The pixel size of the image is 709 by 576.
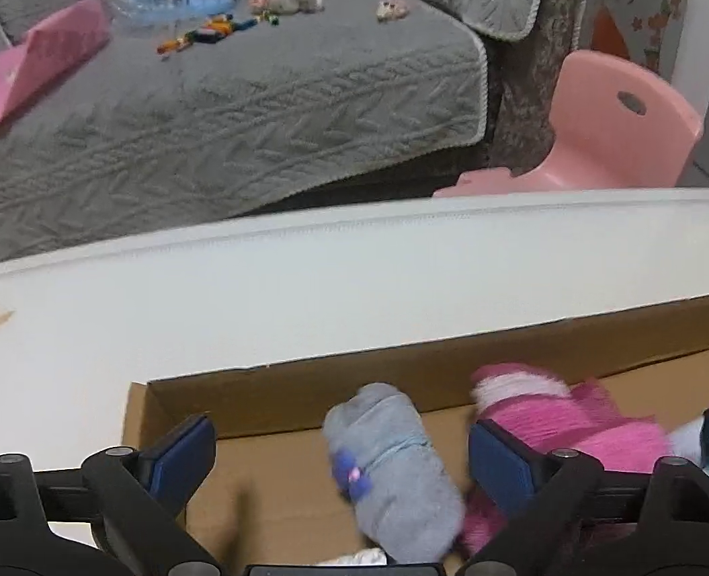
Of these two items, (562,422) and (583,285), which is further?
(583,285)

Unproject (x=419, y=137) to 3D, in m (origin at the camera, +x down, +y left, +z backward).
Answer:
(-0.294, -0.127, -0.947)

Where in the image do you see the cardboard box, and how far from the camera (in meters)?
(548, 355), 0.204 meters

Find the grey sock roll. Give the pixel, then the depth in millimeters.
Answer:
(392,476), 157 millimeters

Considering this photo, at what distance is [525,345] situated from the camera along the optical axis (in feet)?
0.646

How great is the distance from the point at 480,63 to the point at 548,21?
6.77 inches

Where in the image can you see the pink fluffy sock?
[568, 426]

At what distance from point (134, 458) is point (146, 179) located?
35.68 inches

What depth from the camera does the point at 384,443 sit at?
0.541ft

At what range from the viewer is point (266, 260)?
0.301m

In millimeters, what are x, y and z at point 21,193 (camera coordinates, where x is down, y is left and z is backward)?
(-200, 675, -849)

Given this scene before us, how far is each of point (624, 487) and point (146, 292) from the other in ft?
0.887

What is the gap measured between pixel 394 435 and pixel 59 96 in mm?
967

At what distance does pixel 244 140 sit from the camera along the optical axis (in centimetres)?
89.2

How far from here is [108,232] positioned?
3.145ft

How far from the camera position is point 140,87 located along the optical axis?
2.642 feet

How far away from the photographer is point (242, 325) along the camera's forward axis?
10.38 inches

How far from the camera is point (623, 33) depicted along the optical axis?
1045mm

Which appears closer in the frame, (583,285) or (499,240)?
(583,285)

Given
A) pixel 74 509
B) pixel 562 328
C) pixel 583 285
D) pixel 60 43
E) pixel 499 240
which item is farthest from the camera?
pixel 60 43
